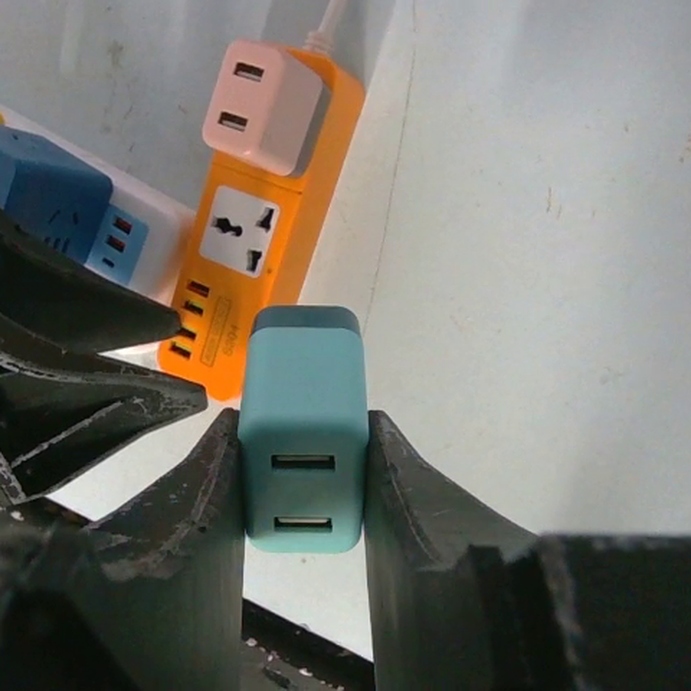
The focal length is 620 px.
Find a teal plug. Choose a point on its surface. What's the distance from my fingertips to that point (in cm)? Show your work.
Where the fingertips would meet: at (305, 421), depth ≈ 14.9 cm
Teal plug: at (301, 431), depth ≈ 11.8 cm
Forward = object depth - fingertip depth = 11.8 - 14.9 = -3.1 cm
Right of the fingertips ≈ -0.1 cm
Down from the fingertips ≈ -0.2 cm
Distance = √(forward² + right² + down²) = √((-3.1)² + (-0.1)² + (-0.2)²) = 3.1 cm
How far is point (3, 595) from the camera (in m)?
0.04
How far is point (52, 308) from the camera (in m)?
0.26
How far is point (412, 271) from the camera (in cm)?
28.0
